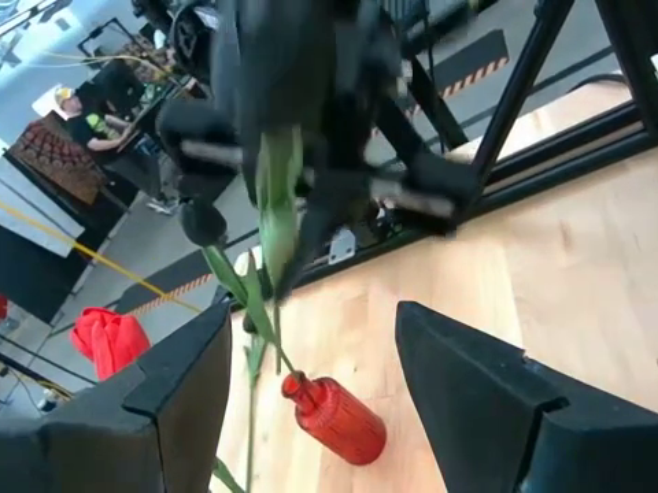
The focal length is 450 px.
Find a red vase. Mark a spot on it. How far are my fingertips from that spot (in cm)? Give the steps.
Where the fingertips would meet: pixel (314, 328), depth ≈ 11.0 cm
Red vase: pixel (332, 415), depth ≈ 43.0 cm
Forward = object depth - fingertip depth = 43.0 - 11.0 = 32.0 cm
Right of the fingertips ≈ 4.7 cm
Down from the fingertips ≈ 14.1 cm
Straight-line distance = √(forward² + right² + down²) = √(32.0² + 4.7² + 14.1²) = 35.3 cm
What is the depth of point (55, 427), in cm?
3.7
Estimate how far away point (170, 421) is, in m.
0.063
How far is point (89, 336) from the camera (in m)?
0.294
